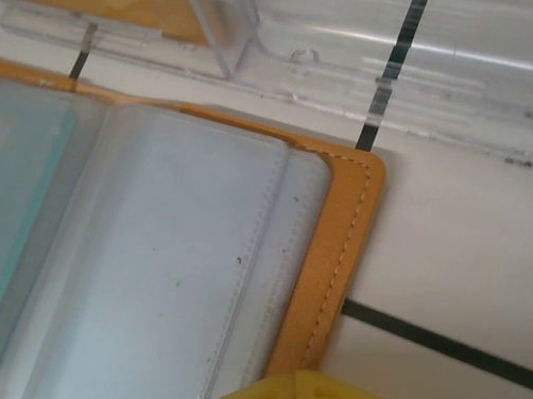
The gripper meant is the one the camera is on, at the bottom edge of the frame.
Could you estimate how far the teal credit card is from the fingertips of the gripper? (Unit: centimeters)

11.4 cm

